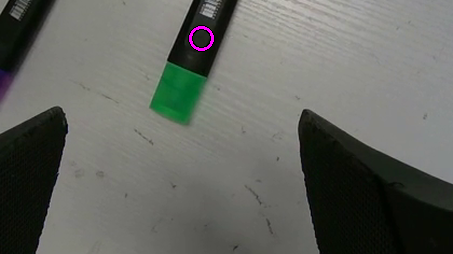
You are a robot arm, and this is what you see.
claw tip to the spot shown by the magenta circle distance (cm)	11.4
